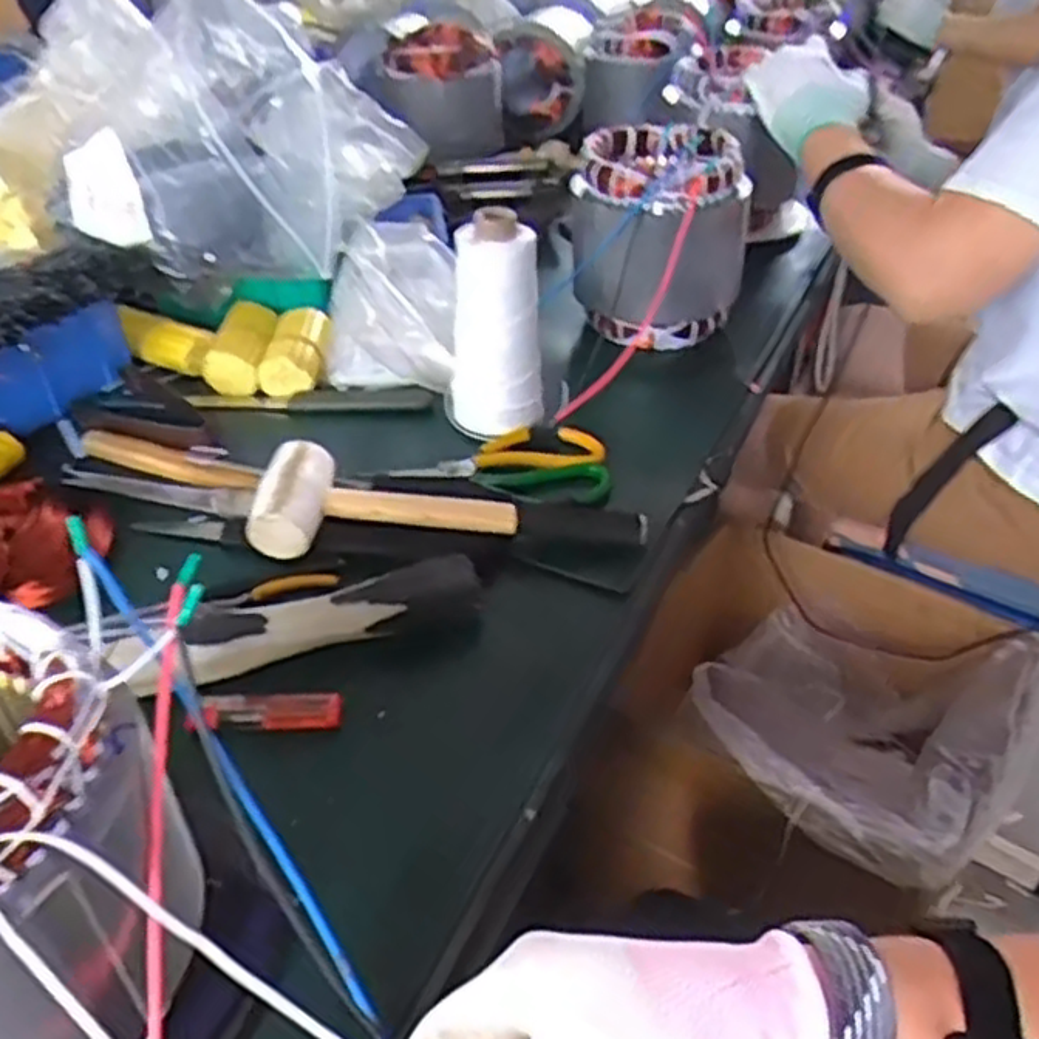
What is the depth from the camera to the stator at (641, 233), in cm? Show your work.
Edge pixels: (659, 125), (659, 350)
True size across the line of sight ~ 20.8 cm
Apparent size = 350 - 125 = 225 px
Focal length ~ 940 px
Distance = focal length * true size / apparent size = 940 * 20.8 / 225 = 86.9 cm
